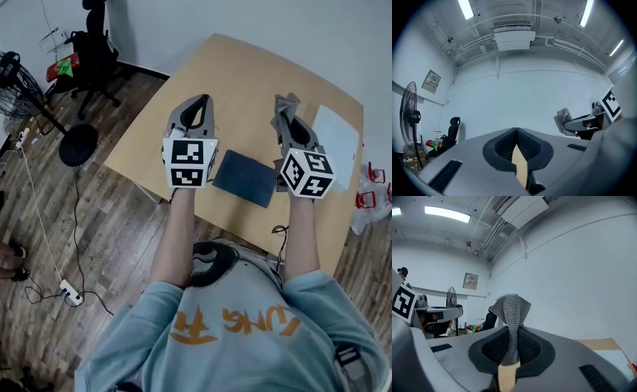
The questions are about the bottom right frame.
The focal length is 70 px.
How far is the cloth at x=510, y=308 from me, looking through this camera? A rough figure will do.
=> Approximately 4 inches.
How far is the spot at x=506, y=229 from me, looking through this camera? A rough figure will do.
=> Approximately 61 inches.
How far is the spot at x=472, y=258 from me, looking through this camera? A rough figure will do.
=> Approximately 83 inches.
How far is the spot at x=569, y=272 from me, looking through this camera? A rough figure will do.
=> Approximately 25 inches.
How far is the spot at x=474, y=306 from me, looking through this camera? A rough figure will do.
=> Approximately 80 inches.
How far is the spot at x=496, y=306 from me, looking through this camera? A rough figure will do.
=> Approximately 4 inches.
